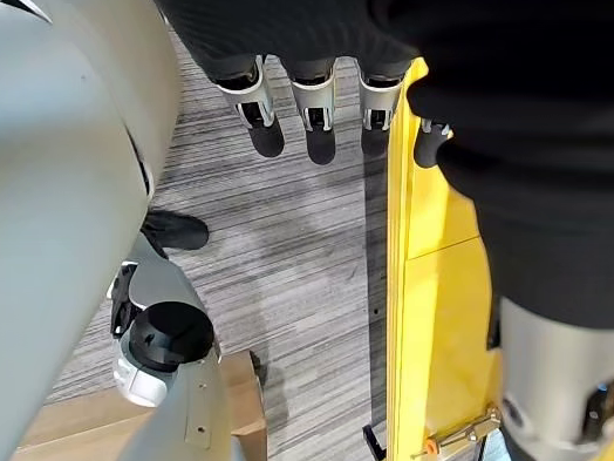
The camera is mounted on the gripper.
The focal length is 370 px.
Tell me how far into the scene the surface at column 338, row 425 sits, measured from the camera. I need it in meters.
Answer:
1.093
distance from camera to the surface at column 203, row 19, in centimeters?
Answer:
7.8
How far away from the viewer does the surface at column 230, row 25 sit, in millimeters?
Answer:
78
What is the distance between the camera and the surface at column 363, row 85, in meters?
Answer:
0.150
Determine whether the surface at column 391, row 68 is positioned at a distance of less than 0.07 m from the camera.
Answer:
no
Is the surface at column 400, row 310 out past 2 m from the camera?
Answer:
no
